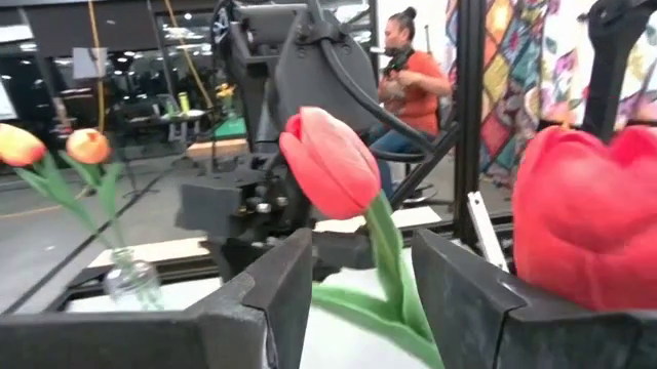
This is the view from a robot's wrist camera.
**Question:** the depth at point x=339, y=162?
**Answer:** 0.4 feet.

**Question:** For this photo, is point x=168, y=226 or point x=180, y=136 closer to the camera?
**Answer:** Point x=168, y=226.

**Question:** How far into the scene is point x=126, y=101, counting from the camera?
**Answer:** 11.3 feet.

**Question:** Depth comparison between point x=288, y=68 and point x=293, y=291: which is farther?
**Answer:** Point x=288, y=68.

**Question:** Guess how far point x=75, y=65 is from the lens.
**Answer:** 10.8 feet.

